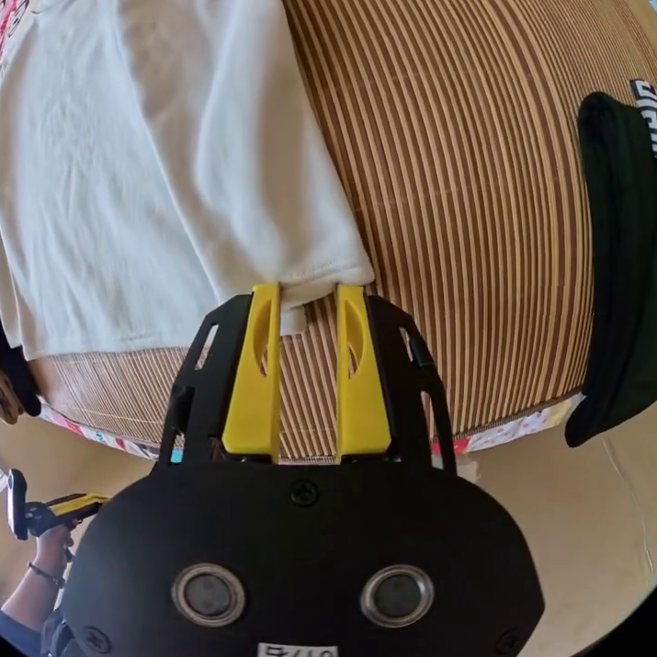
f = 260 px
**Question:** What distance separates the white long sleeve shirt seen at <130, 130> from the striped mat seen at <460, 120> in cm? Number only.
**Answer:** 21.3

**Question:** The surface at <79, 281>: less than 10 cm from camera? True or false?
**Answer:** false

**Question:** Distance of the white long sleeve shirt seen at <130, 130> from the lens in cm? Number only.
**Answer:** 10.9

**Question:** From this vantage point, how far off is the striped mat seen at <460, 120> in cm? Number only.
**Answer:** 10.2

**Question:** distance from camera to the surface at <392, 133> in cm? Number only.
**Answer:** 11.0

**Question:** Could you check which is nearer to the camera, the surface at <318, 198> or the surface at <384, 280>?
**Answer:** surface at <318, 198>

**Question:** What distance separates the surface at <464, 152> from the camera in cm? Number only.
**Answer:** 11.1

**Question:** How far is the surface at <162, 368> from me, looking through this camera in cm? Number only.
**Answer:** 19.9

